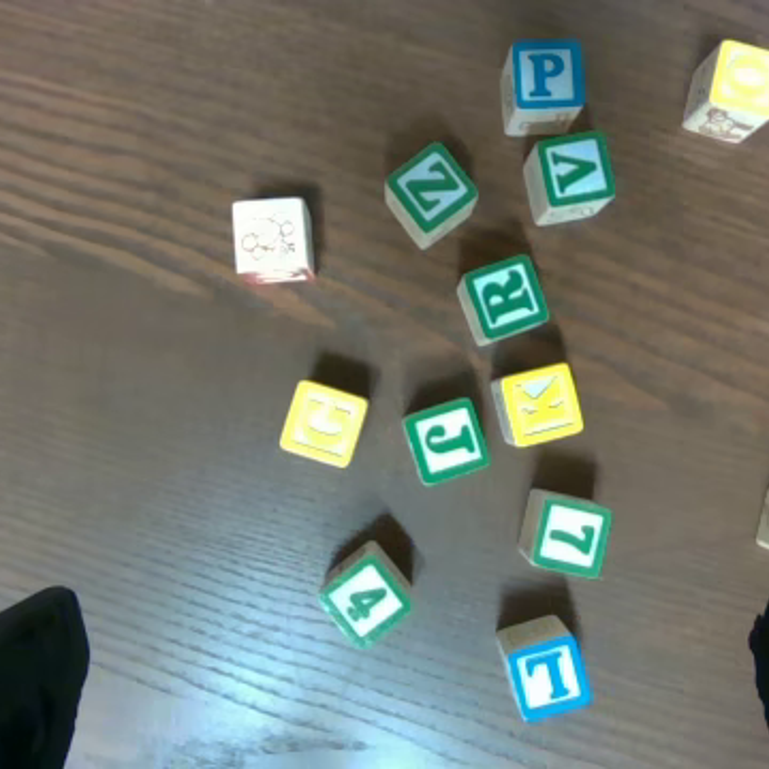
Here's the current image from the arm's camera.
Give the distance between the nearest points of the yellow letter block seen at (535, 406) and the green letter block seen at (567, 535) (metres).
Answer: 0.021 m
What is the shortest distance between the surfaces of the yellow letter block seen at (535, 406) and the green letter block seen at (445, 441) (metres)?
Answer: 0.009 m
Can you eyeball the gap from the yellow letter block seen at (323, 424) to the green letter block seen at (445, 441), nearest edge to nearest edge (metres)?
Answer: 0.016 m
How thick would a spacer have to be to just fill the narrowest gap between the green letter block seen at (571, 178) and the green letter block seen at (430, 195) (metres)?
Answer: 0.027 m
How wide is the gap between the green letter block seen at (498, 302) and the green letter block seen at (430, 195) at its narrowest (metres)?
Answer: 0.022 m
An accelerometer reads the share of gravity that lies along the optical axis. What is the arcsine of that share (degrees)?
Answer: 88 deg
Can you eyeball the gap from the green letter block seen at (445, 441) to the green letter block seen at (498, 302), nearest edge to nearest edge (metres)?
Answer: 0.024 m
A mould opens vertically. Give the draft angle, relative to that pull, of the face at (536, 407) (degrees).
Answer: 87 deg
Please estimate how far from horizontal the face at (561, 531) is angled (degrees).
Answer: 1 deg
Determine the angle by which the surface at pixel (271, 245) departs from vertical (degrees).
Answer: 89 deg
